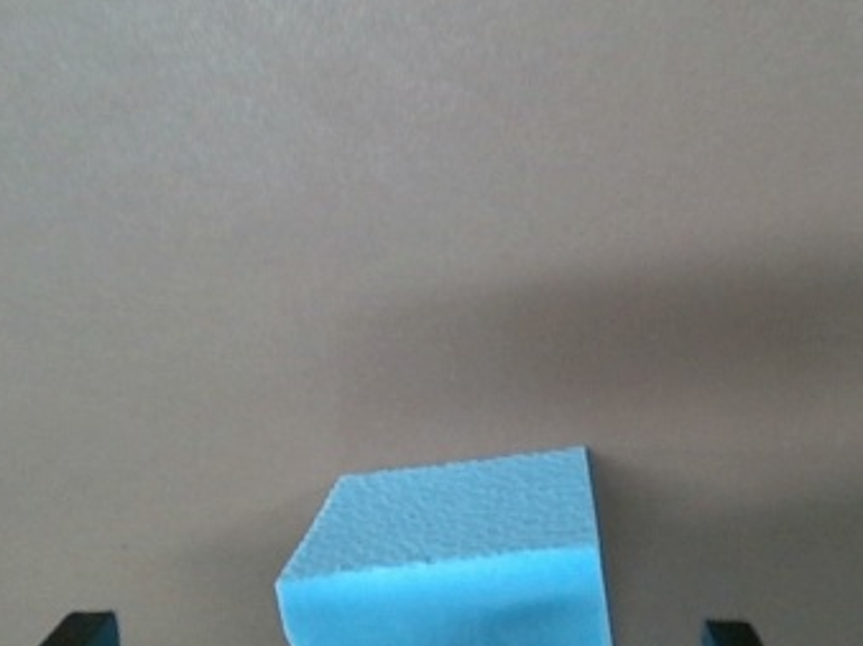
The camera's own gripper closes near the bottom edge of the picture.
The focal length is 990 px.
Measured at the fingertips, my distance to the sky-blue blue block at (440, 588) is 1 cm.
